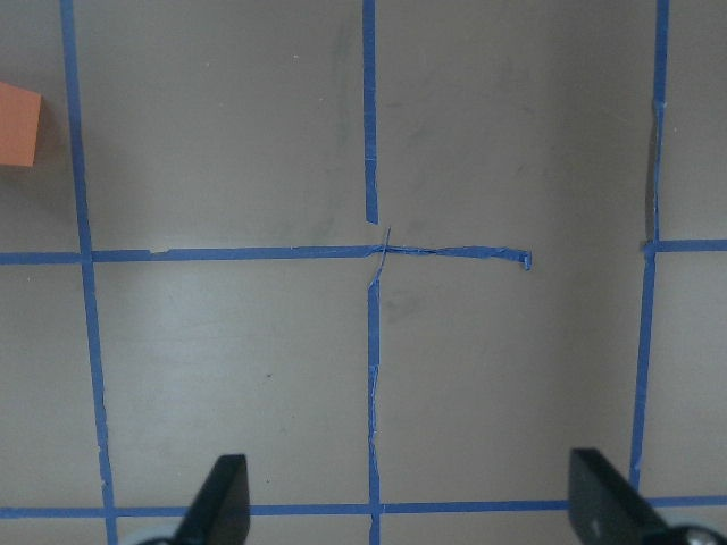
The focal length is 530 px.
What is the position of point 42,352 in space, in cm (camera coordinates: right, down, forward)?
(-28.3, 6.9, 46.1)

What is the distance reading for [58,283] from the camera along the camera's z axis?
0.452 m

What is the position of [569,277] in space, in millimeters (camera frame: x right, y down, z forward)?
(176, 3, 453)

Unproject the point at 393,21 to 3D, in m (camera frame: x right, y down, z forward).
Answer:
(0.023, -0.202, 0.420)

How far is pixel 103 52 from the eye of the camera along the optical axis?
1.388 ft

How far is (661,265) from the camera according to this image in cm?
45.2

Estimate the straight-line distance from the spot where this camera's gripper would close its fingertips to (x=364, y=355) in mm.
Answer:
304

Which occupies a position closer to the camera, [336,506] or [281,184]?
[281,184]

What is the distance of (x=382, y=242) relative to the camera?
448mm

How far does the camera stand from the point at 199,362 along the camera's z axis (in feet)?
1.522

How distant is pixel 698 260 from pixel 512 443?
0.226m

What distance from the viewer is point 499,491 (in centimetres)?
48.4

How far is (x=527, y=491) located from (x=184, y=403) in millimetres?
322

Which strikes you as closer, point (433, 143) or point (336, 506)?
point (433, 143)

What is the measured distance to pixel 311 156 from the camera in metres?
0.436

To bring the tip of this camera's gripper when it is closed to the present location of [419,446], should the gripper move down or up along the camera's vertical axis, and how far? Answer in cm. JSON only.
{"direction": "down", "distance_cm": 9.8}

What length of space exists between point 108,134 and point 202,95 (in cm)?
8.5

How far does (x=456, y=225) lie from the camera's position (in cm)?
44.6

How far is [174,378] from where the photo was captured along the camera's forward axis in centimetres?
46.6

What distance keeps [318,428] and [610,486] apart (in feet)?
1.233

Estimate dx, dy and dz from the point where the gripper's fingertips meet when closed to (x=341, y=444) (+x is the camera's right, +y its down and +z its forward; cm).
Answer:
(-3.4, 9.6, 31.6)

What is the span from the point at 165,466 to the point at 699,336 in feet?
1.609

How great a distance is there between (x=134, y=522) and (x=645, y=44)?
60.9 cm

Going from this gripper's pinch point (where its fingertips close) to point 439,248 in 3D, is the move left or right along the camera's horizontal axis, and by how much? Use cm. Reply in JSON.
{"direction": "right", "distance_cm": 5.1}

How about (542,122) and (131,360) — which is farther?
(131,360)
